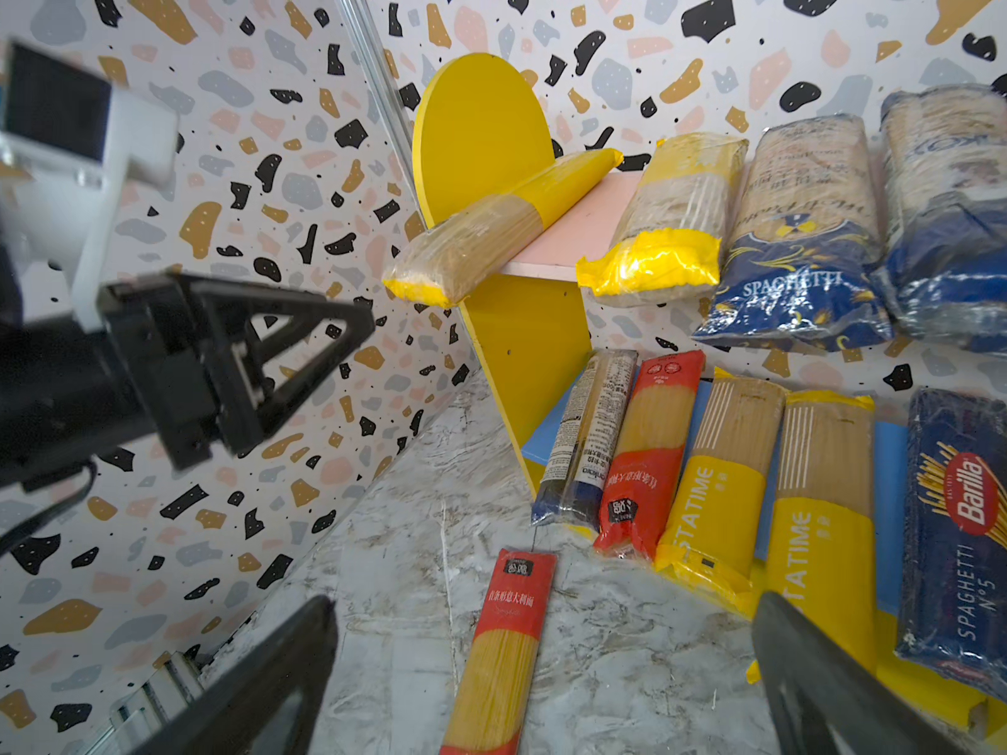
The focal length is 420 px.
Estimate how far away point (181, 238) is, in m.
0.570
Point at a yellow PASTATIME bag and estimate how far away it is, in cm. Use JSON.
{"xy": [708, 543], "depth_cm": 37.9}
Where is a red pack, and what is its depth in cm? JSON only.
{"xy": [645, 470], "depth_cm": 43.9}
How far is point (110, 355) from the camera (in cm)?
16.9
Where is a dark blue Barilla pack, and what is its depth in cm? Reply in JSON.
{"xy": [964, 617], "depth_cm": 28.9}
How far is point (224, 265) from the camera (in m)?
0.613
